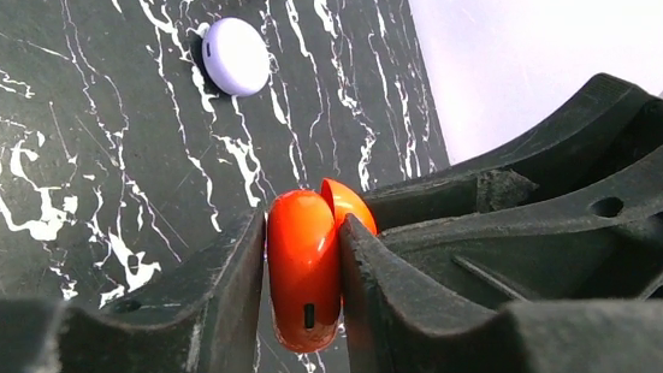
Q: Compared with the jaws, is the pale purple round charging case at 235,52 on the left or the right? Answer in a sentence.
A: To bring the tool in line with the pale purple round charging case at 235,52, nudge it left.
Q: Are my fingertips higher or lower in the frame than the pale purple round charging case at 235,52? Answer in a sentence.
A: The fingertips are lower in the frame.
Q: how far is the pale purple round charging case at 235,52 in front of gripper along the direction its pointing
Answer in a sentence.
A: Measured along the approach axis, the fingertips are short of the pale purple round charging case at 235,52 by 15.3 cm.
